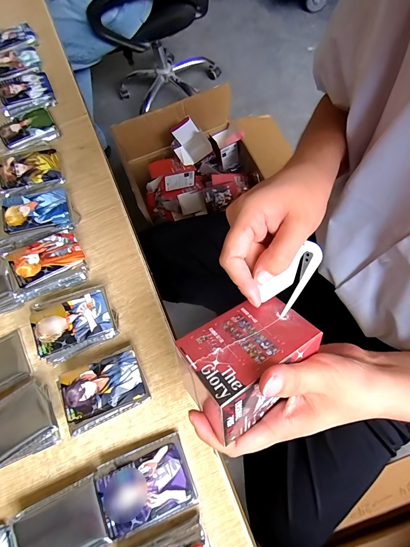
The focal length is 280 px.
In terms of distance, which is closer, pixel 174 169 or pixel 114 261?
pixel 114 261

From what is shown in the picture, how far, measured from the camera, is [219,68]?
1701 millimetres

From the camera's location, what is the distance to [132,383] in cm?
32.1

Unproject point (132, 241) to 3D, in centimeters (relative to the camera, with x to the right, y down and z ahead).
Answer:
(-10.4, -4.6, 40.8)

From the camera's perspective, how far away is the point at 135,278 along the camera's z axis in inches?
15.28

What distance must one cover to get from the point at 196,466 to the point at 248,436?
119mm

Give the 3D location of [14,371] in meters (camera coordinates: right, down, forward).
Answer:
(-0.233, 0.119, 0.357)

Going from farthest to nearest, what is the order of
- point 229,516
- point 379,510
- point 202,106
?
point 202,106, point 379,510, point 229,516

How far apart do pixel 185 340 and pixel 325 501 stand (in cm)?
43.0

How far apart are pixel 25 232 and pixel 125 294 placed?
16.4cm

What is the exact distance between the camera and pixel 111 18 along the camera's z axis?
3.570 feet

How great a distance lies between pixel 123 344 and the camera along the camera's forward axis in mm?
358

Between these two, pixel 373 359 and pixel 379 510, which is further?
pixel 379 510

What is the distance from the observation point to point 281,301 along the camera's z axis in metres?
0.245

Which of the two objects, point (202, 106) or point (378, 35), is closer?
point (378, 35)

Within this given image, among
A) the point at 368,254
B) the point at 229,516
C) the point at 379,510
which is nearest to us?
the point at 229,516

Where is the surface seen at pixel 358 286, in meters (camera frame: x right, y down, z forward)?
(0.189, 0.016, 0.345)

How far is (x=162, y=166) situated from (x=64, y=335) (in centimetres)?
64.2

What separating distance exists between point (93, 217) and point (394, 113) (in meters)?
0.390

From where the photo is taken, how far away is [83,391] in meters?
0.316

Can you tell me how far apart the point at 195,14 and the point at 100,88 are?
0.650 metres

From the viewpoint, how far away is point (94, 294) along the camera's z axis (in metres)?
0.352

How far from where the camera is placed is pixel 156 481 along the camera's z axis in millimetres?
292
